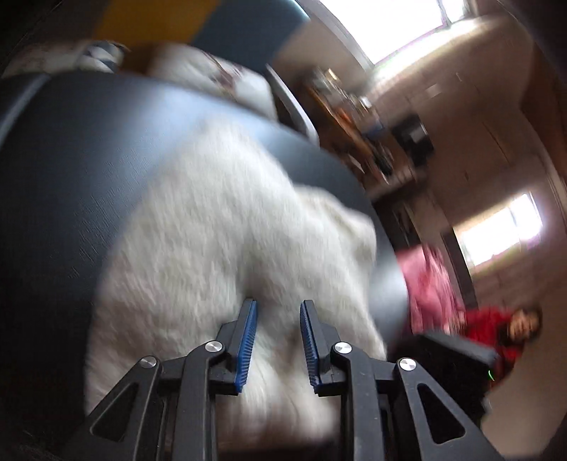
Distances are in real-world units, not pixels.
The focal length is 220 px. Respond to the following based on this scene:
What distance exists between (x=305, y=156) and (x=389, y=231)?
2.55 meters

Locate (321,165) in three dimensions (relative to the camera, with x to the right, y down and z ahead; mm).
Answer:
(106, -199, 522)

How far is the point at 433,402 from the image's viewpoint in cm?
4.5

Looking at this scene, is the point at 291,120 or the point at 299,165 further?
the point at 291,120

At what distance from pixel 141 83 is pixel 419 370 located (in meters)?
0.43

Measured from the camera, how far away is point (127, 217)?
0.16 meters

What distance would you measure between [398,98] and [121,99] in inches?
71.57

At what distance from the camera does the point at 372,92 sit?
122.9 centimetres

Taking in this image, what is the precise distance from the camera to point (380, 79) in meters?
1.17

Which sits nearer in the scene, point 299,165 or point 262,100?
point 299,165

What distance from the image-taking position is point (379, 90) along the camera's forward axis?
3.895 feet

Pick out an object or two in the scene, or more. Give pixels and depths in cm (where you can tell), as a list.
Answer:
- dark round table (71, 177)
- white knit sweater (219, 241)
- cluttered shelf (354, 116): 126.0 cm

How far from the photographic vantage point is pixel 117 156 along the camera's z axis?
0.17m

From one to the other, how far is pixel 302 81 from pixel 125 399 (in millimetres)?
1561

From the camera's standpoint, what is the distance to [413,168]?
203.9cm

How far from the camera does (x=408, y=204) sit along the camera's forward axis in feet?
8.46

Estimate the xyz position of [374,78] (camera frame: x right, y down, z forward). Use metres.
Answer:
(0.733, -1.283, 1.216)

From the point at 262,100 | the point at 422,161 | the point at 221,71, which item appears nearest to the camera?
the point at 221,71
